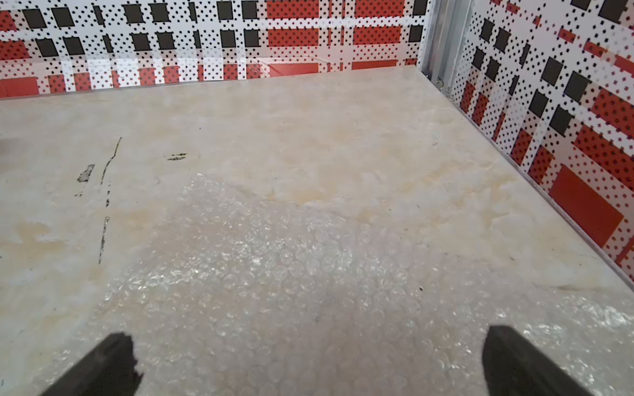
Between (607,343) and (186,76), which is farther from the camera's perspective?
(186,76)

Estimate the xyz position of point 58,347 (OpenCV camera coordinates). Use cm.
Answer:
(-14.9, 7.9, 21.3)

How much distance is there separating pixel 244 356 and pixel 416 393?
0.096m

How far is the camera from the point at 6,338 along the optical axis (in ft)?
0.704

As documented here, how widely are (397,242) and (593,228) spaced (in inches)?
7.26

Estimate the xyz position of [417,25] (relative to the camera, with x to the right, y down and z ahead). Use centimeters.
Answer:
(14.0, -22.7, 48.9)

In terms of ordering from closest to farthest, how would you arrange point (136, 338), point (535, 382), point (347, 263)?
point (535, 382) → point (136, 338) → point (347, 263)

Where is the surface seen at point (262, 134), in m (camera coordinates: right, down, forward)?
(-0.060, -0.066, 0.387)

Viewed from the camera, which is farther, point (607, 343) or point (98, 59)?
point (98, 59)

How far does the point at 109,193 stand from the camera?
0.306 metres

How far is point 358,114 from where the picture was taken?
0.429 metres

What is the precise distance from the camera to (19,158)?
331 mm

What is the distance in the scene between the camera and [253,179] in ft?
1.077

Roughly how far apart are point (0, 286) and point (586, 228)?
459 millimetres

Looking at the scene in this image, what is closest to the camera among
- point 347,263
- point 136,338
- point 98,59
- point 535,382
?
point 535,382

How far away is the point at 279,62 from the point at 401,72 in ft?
0.588

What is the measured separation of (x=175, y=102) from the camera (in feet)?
1.414

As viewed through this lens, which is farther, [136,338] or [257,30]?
[257,30]

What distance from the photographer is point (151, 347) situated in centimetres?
21.6

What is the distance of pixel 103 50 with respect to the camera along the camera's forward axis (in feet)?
1.432

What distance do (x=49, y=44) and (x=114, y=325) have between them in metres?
0.377

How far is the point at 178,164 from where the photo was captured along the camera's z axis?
0.338 meters

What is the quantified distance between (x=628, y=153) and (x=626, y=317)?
121 mm
